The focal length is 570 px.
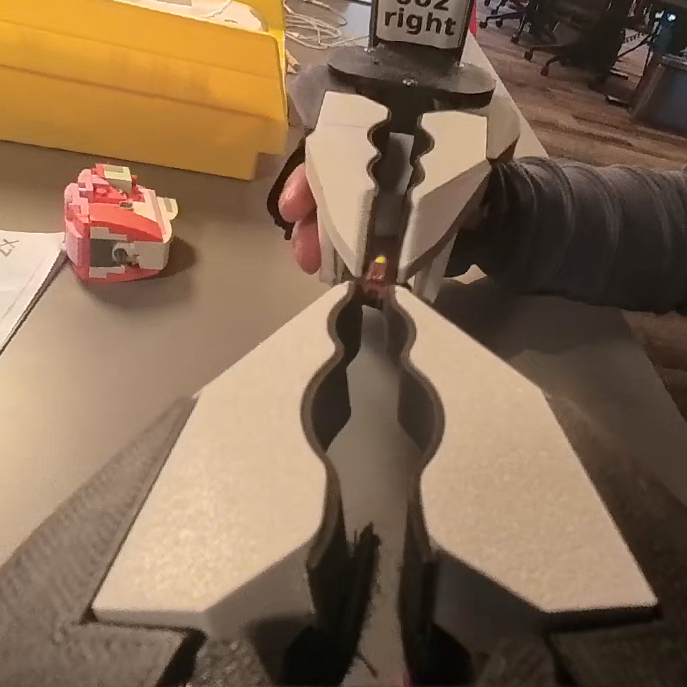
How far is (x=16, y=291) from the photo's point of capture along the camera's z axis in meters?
0.274

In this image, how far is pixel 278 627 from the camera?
69mm

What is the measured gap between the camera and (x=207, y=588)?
0.067 metres

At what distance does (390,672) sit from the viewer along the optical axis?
0.175 m

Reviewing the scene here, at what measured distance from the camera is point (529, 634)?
6.2 centimetres

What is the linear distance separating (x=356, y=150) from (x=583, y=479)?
0.141 metres

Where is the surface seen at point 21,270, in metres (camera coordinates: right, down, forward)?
(-0.153, -0.035, 0.285)

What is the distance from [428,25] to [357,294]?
180 mm

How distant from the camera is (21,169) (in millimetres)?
360

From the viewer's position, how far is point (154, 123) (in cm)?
37.8

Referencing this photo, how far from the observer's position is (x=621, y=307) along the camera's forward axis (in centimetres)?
37.8

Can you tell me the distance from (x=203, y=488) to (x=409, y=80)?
0.201m

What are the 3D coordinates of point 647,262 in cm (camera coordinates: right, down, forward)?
(19.7, -5.2, 35.5)

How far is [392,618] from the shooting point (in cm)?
18.9

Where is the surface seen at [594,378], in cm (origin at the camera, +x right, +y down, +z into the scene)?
(14.4, 2.0, 31.6)

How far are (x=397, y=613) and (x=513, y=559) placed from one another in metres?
0.138
